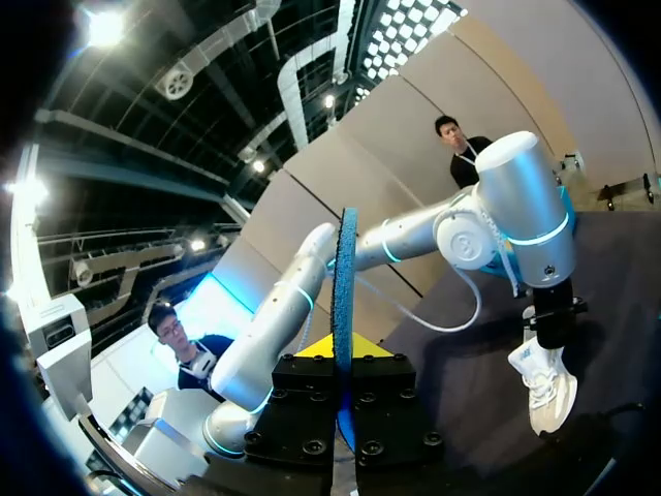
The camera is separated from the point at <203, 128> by 3486 millimeters.
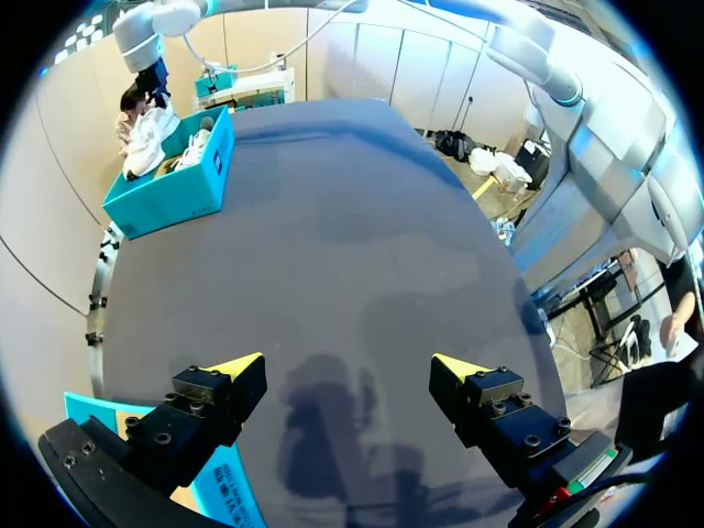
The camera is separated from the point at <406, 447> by 268 millimeters.
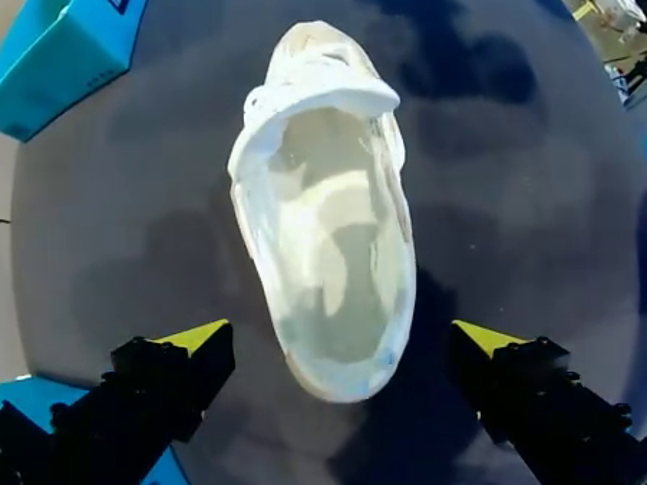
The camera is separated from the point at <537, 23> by 236 millimeters.
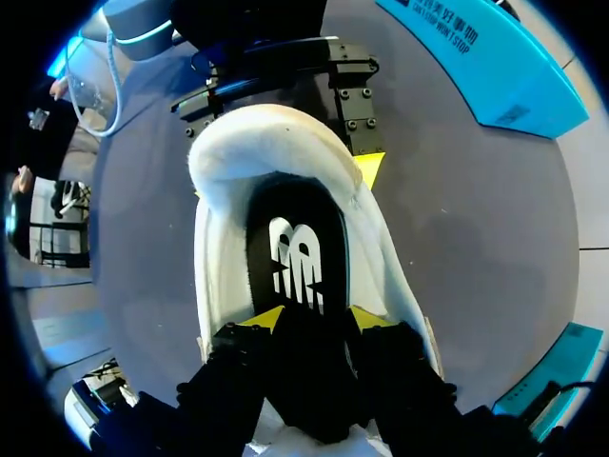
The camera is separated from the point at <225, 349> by 67 millimeters.
